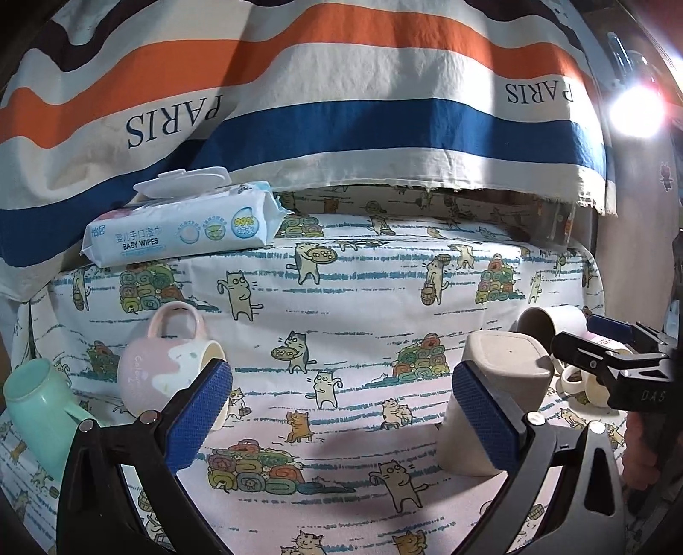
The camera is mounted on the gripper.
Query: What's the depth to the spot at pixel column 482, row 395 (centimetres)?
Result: About 8.0 cm.
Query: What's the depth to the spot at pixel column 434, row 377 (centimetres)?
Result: About 28.6 cm.
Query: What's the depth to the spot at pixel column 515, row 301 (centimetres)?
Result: About 31.1 cm.
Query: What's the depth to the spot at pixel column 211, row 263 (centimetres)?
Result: About 21.6 cm.
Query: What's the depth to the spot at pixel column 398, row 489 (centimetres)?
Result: About 14.6 cm.
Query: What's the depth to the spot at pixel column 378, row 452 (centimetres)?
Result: About 18.5 cm.
